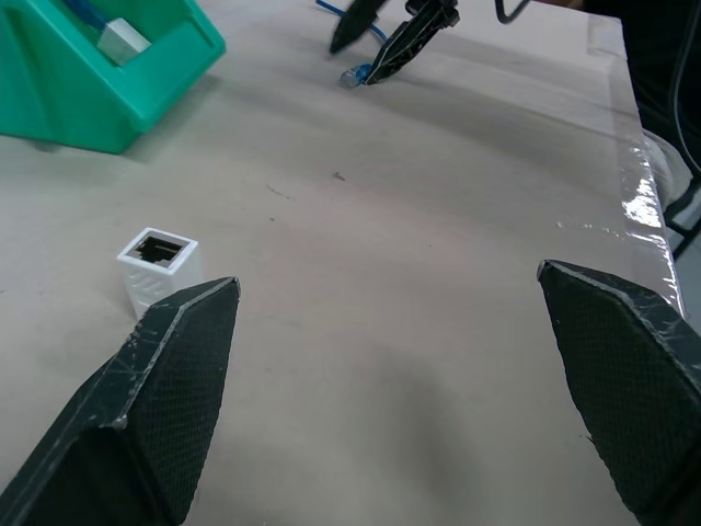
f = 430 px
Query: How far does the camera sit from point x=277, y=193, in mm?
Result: Depth: 211mm.
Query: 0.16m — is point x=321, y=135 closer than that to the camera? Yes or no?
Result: No
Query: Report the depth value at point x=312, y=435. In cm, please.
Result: Point x=312, y=435 sits about 12.3cm away.
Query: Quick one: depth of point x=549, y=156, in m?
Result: About 0.272m from the camera.
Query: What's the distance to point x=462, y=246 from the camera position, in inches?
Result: Maybe 7.6in.
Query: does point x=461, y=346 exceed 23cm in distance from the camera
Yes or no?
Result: No
